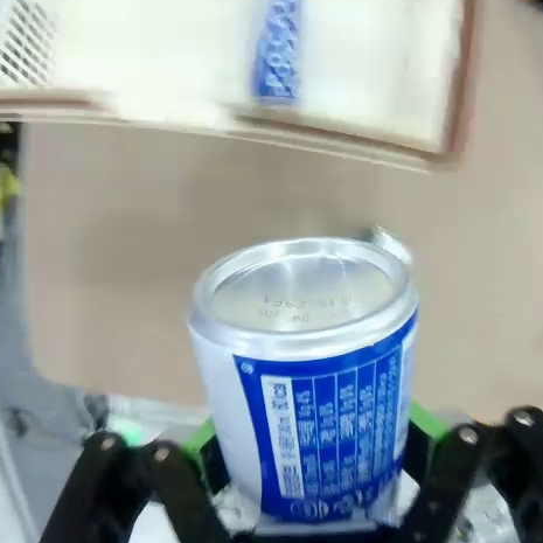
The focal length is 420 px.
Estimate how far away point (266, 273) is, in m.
0.100
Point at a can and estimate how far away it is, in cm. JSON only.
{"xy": [304, 322], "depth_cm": 8.2}
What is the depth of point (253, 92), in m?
0.380
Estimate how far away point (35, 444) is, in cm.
158.3
